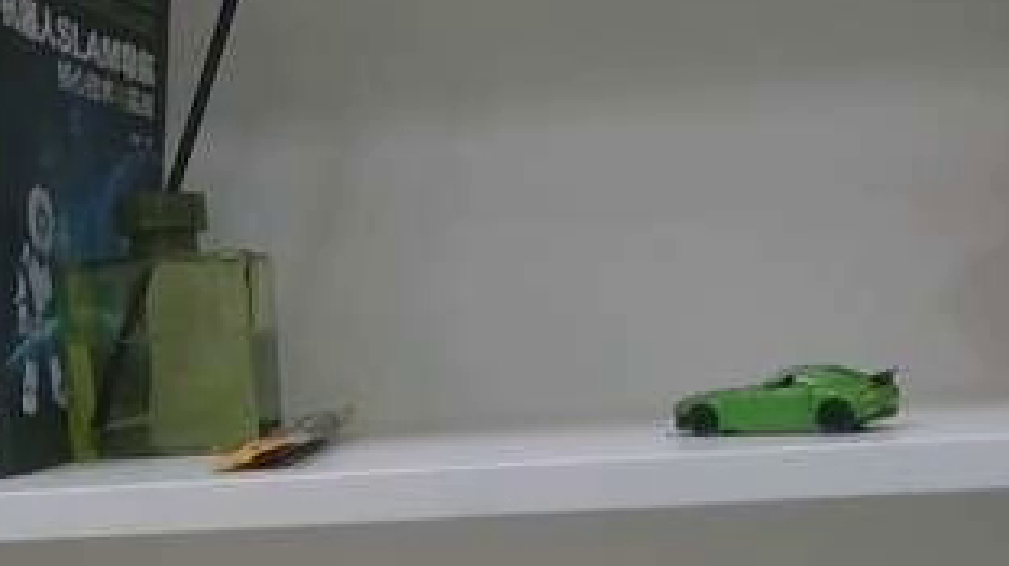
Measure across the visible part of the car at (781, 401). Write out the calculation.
Real size ~ 7.8 cm
Opposite edges: (683, 401), (900, 401)
Size in the image = 900 - 683 = 217 px
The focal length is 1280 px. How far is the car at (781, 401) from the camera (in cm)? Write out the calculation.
Distance from the camera = focal length * real size / size in the image = 1280 * 7.8 / 217 = 46.0 cm
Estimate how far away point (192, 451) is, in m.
0.563
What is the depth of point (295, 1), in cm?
66.5
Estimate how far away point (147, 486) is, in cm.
45.6
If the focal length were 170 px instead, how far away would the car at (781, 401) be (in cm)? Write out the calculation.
Distance from the camera = focal length * real size / size in the image = 170 * 7.8 / 217 = 6.1 cm
